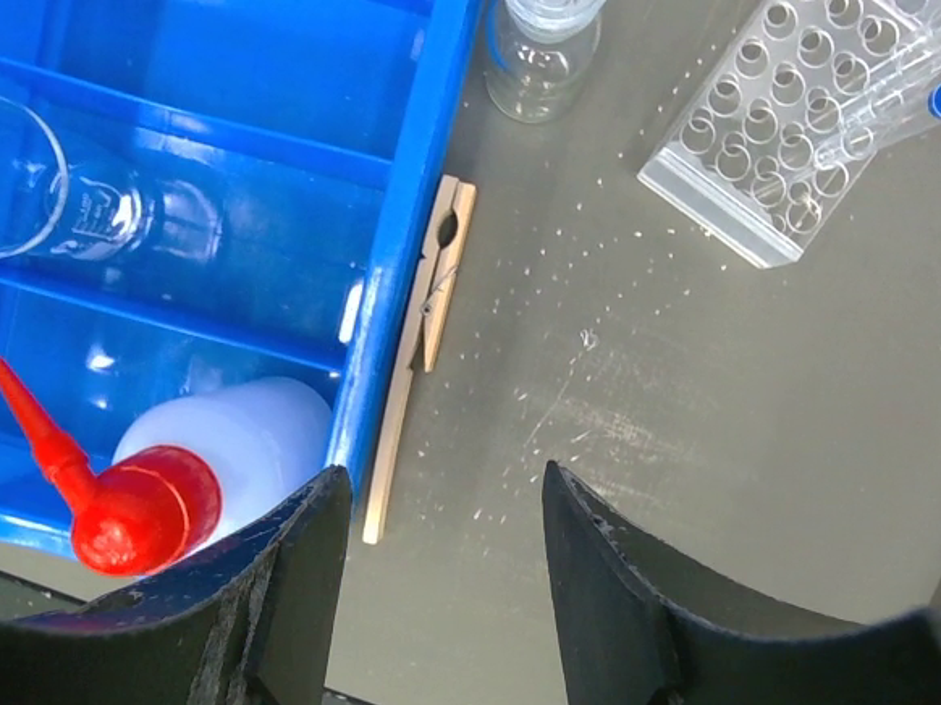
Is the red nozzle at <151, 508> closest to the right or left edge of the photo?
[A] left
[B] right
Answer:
[A] left
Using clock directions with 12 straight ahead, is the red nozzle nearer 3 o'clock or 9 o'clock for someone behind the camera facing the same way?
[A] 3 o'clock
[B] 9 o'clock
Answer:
[B] 9 o'clock
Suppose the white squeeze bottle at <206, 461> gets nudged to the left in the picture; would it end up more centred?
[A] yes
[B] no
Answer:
[B] no
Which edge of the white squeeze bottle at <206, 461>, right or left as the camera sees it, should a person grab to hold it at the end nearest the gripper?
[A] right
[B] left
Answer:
[A] right
